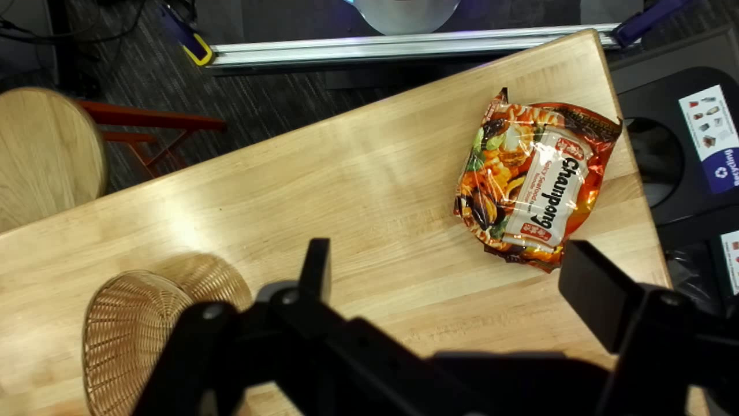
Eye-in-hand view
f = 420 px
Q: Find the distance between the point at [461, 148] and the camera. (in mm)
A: 459 millimeters.
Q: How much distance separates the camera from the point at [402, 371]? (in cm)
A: 8.1 centimeters.
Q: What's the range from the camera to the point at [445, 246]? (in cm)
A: 47.1 centimeters.
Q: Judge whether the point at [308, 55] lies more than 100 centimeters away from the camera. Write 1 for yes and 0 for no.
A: 0
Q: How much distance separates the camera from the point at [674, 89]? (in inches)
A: 33.5 inches.
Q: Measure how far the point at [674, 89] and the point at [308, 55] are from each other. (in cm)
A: 75.6 centimeters.
